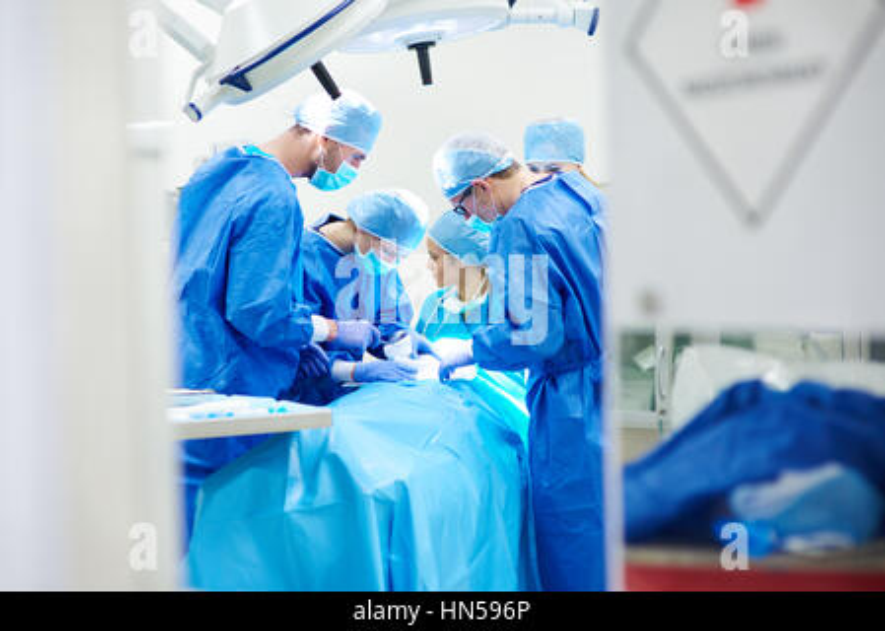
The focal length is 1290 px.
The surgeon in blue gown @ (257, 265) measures 2 ft across.
